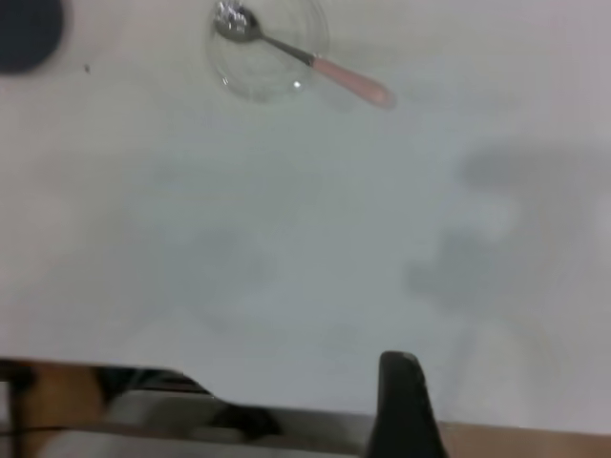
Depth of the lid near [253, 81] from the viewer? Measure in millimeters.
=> Approximately 430 mm.
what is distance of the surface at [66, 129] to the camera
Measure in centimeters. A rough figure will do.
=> Roughly 46 cm from the viewpoint.
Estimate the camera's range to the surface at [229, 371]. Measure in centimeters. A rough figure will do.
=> Looks like 46 cm.
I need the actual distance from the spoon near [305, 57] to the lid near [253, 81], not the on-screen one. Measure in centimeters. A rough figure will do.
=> 4 cm or so.
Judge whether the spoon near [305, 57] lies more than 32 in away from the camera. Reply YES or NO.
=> NO
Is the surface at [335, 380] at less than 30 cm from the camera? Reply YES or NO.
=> NO
